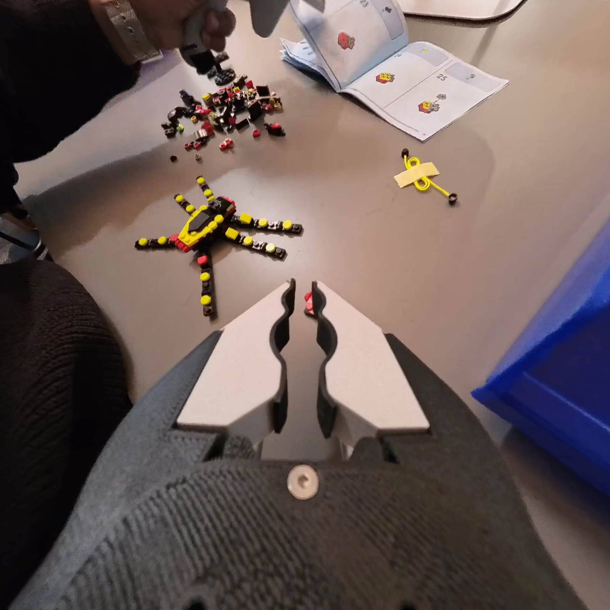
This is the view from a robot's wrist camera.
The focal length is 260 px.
What is the direct line distance between pixel (387, 417) and pixel (338, 185)? (Unit: metres) Number only.
0.224
Say the depth of pixel (287, 125). (Unit: metres) Number only.
0.293
Which is farther from the spot the photo was taken from, pixel (559, 102) or pixel (138, 95)?
pixel (138, 95)
